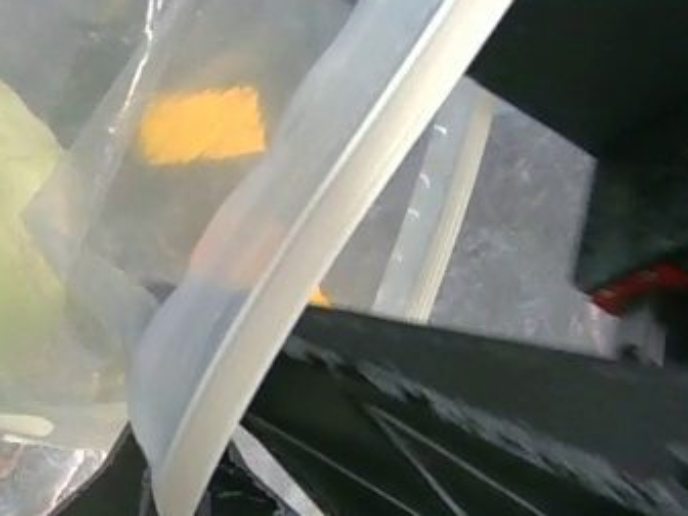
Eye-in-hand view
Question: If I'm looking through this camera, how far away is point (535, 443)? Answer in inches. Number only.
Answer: 4.1

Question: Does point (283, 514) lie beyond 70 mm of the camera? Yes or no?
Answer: Yes

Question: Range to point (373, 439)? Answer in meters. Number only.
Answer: 0.120

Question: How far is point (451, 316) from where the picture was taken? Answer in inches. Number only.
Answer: 16.1

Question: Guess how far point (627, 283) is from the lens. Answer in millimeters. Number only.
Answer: 178

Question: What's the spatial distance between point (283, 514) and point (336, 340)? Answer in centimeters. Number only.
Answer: 2.7

